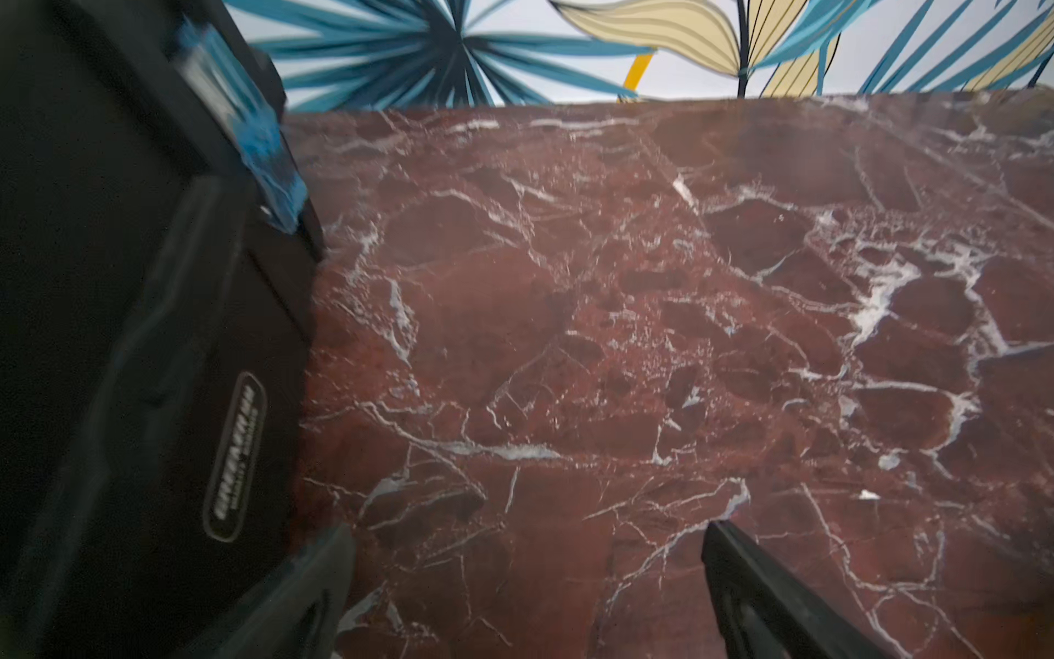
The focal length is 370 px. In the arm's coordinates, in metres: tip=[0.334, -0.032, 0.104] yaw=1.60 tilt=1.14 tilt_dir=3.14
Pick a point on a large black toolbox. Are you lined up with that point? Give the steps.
Large black toolbox: pixel (159, 328)
Going straight down, the gripper lands at: (515, 581)
Error right in the image ~ -0.104 m
Error up in the image ~ 0.045 m
Image right, in the arm's axes = (cos(yaw), sin(yaw)) = (cos(1.60), sin(1.60)) = (-0.029, 1.000)
Image up, in the arm's axes = (-sin(yaw), cos(yaw)) = (-1.000, -0.029)
Move = error right * image right + error up * image up = -0.104 * (-0.029, 1.000) + 0.045 * (-1.000, -0.029) = (-0.042, -0.105) m
New position = tip + move = (0.334, -0.032) + (-0.042, -0.105) = (0.292, -0.137) m
Length of the move = sqrt((-0.042)**2 + (-0.105)**2) = 0.113 m
Lined up (within 0.02 m)? 0.113 >= 0.02, so no
